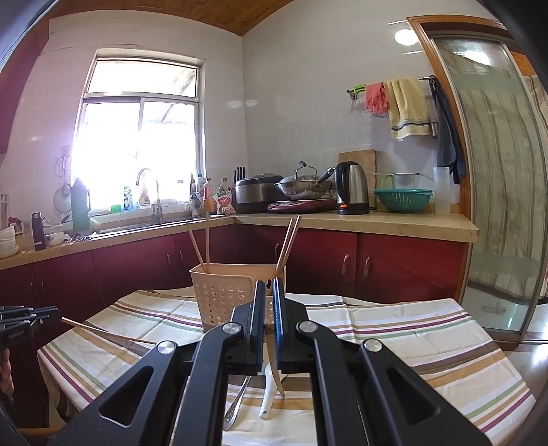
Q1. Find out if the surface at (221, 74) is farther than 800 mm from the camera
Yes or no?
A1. Yes

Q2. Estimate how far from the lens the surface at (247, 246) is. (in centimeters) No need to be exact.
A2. 113

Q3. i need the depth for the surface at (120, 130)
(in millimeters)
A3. 1183

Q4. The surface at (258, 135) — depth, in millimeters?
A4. 1733

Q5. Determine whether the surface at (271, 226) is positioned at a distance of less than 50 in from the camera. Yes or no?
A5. Yes

